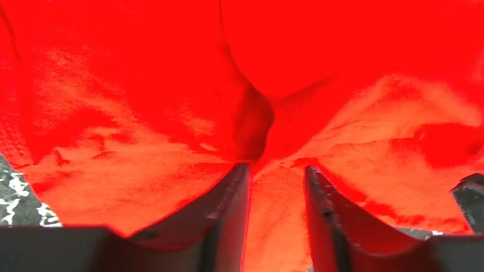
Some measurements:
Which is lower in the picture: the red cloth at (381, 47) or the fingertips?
In the picture, the fingertips appear lower than the red cloth at (381, 47).
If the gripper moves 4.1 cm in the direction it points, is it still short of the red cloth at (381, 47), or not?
yes
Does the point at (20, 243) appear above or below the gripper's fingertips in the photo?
The point at (20, 243) appears below the gripper's fingertips in the photo.
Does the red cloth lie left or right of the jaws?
Right, as far as I can tell.
